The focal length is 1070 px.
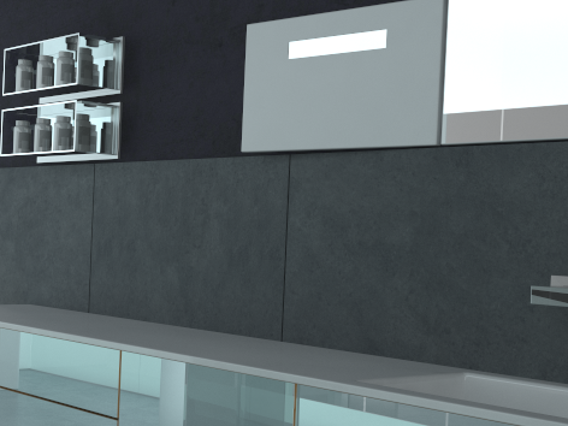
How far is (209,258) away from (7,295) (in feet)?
5.88

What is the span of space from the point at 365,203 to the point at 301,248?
0.37m

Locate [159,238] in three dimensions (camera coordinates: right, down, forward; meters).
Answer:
(-0.59, 0.12, 5.03)

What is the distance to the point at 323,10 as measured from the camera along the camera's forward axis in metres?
4.38

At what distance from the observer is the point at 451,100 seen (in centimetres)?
386

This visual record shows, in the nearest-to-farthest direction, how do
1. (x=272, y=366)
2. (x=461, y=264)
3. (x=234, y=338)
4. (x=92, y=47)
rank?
1. (x=272, y=366)
2. (x=461, y=264)
3. (x=234, y=338)
4. (x=92, y=47)

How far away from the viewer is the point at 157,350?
151 inches

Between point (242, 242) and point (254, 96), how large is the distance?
0.63m

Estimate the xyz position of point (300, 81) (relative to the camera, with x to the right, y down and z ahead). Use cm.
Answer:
(6, -52, 431)

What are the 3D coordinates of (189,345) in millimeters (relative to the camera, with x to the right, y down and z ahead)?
(-360, 508, 4046)

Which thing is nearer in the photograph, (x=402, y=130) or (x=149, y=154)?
(x=402, y=130)

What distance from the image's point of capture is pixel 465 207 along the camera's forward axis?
12.5 feet

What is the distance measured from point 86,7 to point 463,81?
2509mm

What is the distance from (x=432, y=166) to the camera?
3.93 meters

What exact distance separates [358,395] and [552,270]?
0.84 metres

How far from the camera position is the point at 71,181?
559cm

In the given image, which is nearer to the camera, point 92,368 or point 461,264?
point 461,264

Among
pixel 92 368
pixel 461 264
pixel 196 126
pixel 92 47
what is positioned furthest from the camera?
pixel 92 47

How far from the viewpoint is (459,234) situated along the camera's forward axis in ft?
12.6

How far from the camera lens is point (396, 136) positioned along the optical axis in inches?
158

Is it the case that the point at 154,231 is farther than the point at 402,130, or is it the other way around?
the point at 154,231

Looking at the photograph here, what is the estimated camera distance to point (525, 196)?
144 inches

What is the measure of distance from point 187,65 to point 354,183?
122cm
